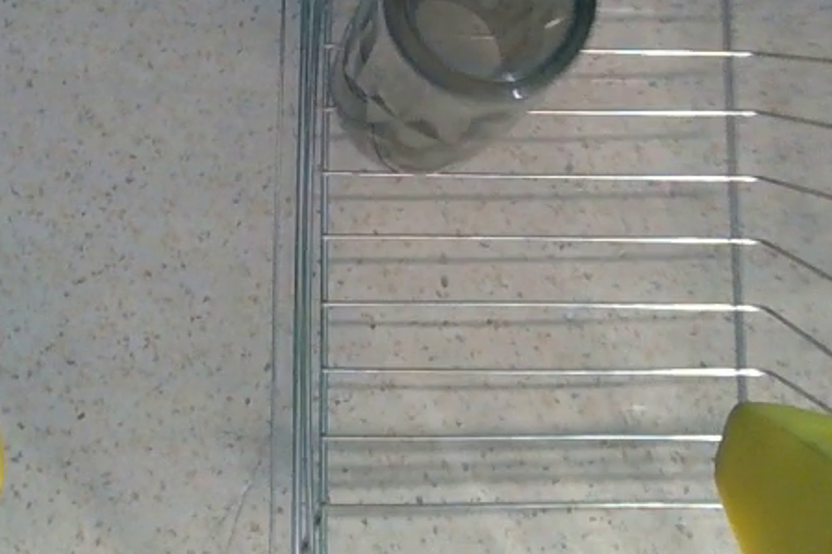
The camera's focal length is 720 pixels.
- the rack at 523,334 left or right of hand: Right.
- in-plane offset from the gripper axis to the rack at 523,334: 0.083 m to the right, 0.158 m down.
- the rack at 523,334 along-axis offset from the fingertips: 0.215 m.
